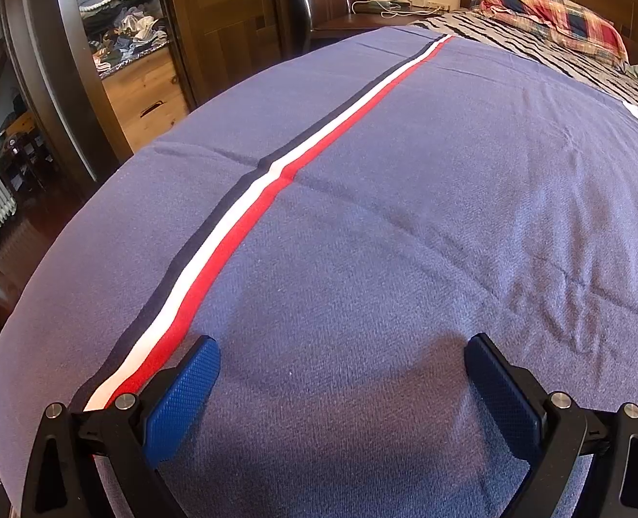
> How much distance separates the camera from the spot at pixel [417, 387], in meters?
Roughly 0.086 m.
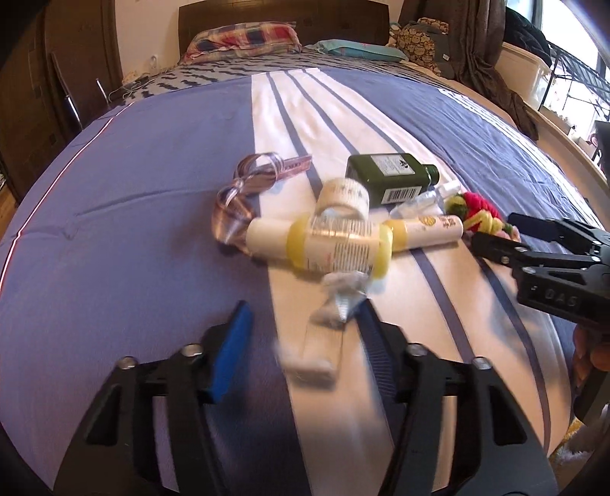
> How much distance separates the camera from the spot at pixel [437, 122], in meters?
Roughly 0.315 m.
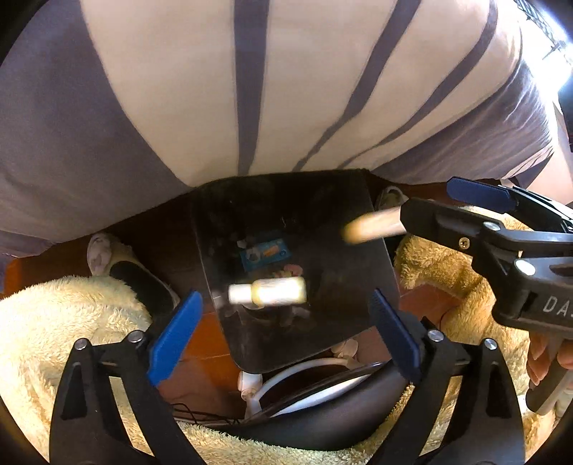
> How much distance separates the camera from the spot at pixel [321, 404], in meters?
Roughly 0.202 m.
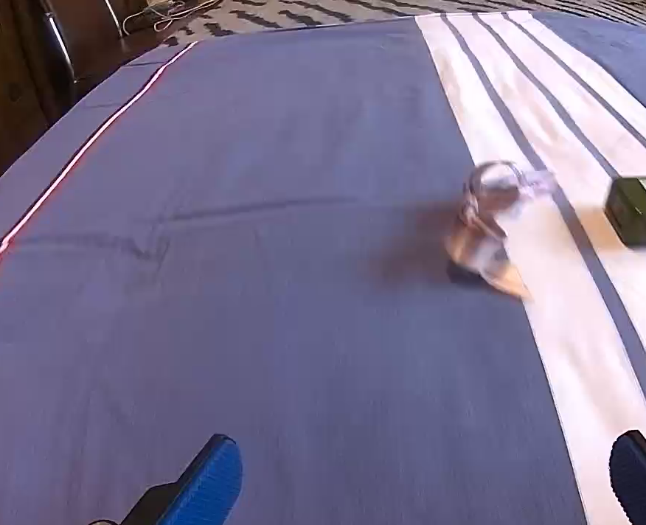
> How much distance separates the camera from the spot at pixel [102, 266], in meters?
Roughly 0.279 m.
